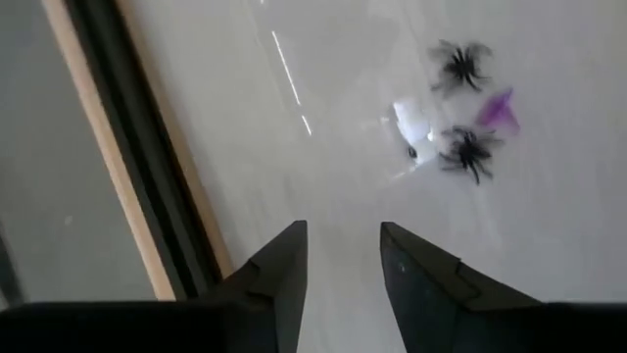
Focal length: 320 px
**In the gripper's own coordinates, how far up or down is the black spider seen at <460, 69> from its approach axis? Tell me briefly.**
Just 5.3 centimeters up.

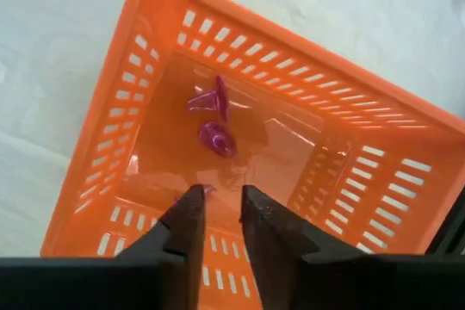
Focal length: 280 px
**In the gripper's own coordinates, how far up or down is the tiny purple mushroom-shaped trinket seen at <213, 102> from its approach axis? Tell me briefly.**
Just 2.9 centimeters up.

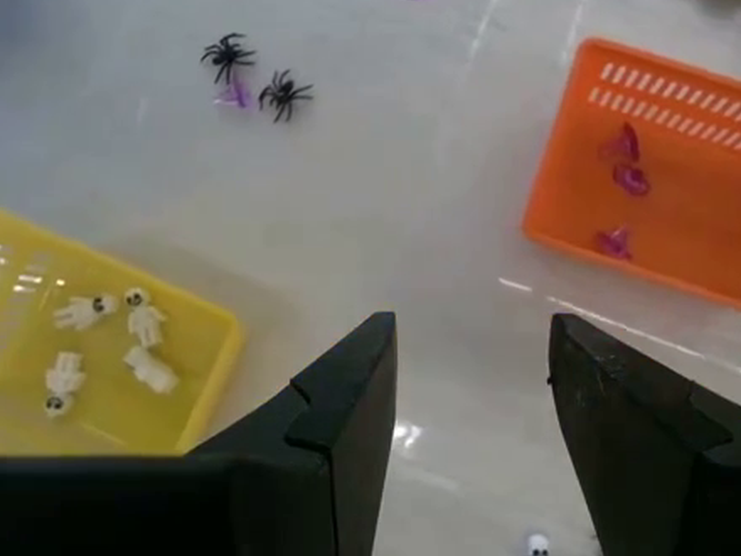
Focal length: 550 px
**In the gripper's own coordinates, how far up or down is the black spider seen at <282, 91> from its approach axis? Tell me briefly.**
Just 2.9 centimeters up.

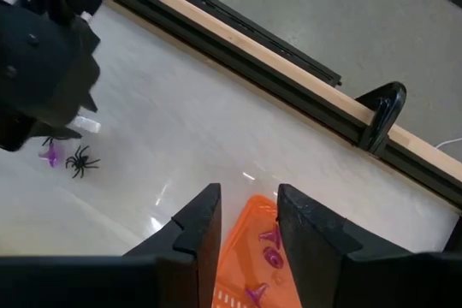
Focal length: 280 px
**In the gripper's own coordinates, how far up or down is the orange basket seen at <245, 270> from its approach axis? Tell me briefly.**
Just 15.3 centimeters down.

